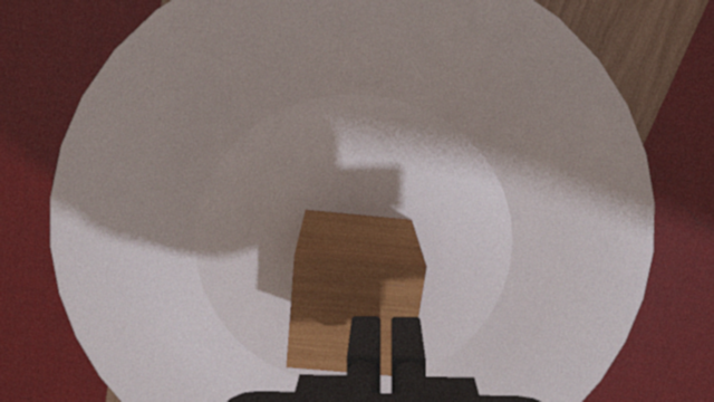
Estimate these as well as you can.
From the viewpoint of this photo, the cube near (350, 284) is 19.2 cm away.
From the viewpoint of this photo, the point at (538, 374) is 25.0 cm away.
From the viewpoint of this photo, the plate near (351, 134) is 22.3 cm away.
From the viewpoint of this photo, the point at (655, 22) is 21.4 cm away.
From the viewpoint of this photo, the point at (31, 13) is 21.0 cm away.
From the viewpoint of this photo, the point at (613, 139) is 20.8 cm away.
